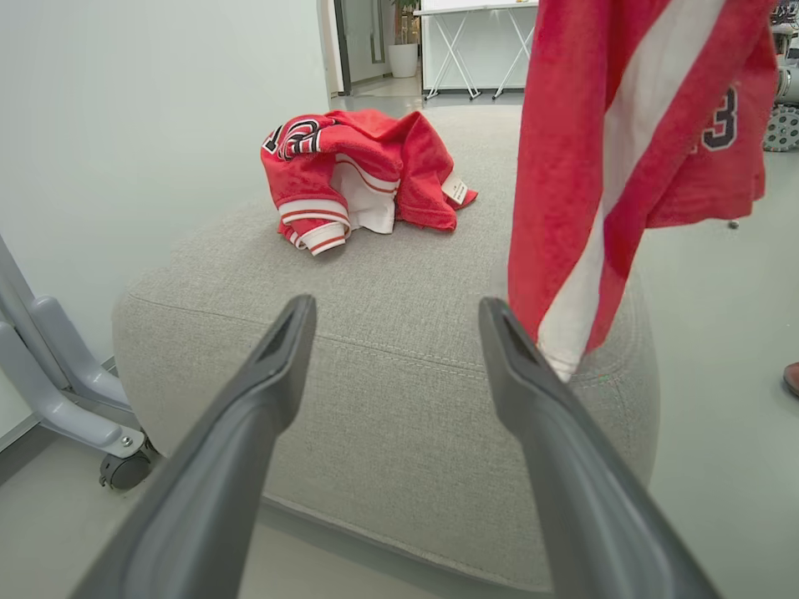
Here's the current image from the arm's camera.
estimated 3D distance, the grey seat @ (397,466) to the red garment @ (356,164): 0.267m.
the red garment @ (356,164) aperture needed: 0.118m.
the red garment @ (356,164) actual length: 0.179m.
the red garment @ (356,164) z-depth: 0.381m.
